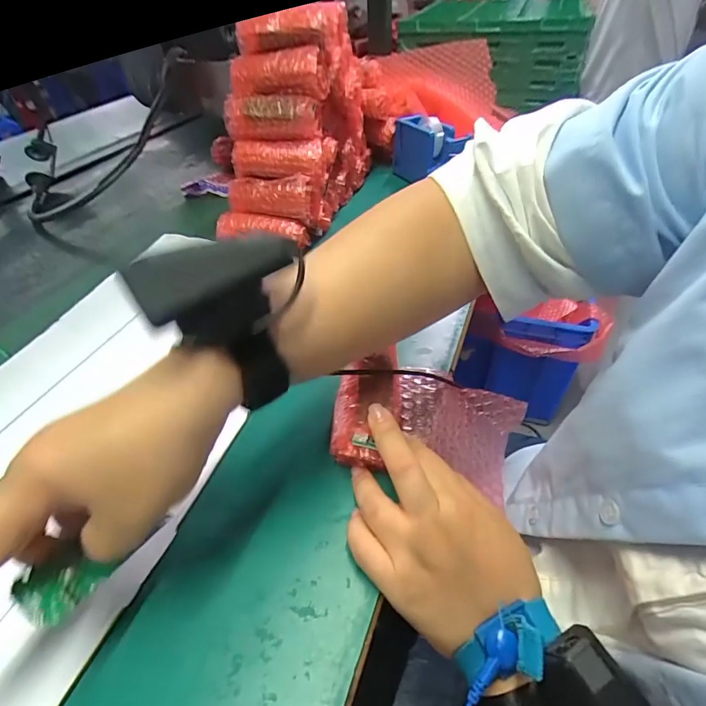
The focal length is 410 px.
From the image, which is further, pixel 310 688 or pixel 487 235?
pixel 487 235

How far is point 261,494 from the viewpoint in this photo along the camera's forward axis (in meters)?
0.277

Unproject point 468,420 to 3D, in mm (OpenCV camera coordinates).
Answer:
(97, 56, 346)

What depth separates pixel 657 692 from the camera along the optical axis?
0.557 feet

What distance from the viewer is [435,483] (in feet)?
0.785

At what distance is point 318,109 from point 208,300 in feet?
1.308

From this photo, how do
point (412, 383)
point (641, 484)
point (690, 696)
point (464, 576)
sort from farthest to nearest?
1. point (412, 383)
2. point (464, 576)
3. point (641, 484)
4. point (690, 696)

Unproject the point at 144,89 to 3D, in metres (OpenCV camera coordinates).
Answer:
(-0.352, -0.444, 0.692)

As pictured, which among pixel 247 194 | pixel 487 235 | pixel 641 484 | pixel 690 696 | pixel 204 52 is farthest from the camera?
pixel 204 52

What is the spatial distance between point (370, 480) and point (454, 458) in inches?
3.55

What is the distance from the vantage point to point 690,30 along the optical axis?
1.068m

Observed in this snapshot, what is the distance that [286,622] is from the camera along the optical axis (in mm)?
225

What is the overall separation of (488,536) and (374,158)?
2.062 ft

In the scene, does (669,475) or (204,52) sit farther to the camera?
(204,52)

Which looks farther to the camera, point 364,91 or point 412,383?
point 364,91

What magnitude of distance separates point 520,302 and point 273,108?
14.10 inches

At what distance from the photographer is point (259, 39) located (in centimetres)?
44.7

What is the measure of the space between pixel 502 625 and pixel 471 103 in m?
0.694

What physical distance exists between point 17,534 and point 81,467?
0.037 m

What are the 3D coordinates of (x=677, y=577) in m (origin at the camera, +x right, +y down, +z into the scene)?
(0.133, 0.092, 0.168)

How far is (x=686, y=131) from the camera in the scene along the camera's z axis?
0.185 m

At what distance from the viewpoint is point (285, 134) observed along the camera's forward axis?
0.461 m

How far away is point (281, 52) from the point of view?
1.469 feet
